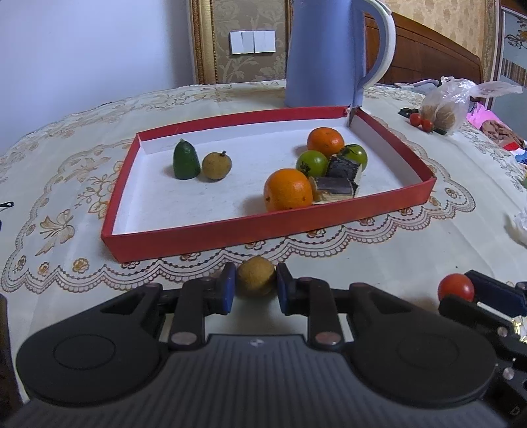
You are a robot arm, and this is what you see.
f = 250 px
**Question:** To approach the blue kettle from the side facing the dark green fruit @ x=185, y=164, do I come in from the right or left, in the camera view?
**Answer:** Left

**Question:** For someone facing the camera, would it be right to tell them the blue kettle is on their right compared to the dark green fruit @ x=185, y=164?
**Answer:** No

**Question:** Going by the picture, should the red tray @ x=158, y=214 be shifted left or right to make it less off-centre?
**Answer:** Right

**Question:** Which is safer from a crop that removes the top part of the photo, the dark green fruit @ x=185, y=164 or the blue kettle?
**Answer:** The dark green fruit

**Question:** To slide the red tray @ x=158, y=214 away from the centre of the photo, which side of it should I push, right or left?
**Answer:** Right

